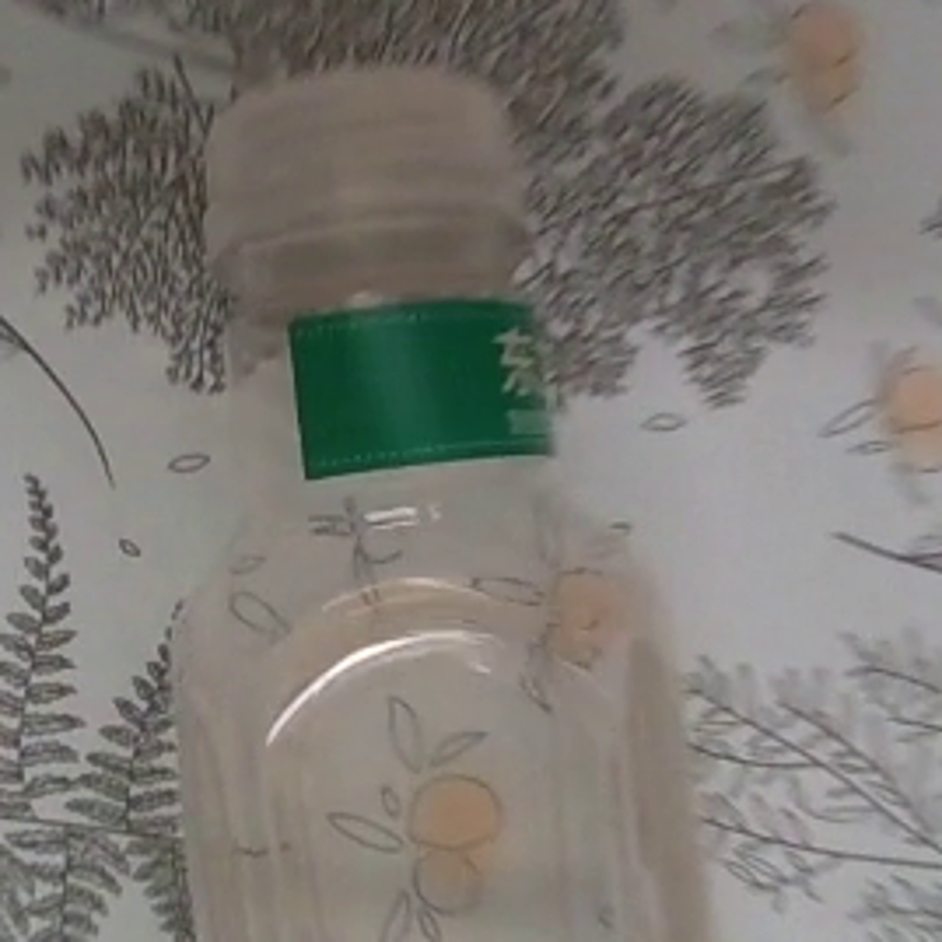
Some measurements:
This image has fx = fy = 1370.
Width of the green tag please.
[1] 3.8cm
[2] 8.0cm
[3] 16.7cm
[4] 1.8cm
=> 4
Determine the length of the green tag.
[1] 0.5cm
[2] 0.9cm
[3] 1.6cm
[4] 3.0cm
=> 4
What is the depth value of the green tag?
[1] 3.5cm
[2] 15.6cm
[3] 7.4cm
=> 2
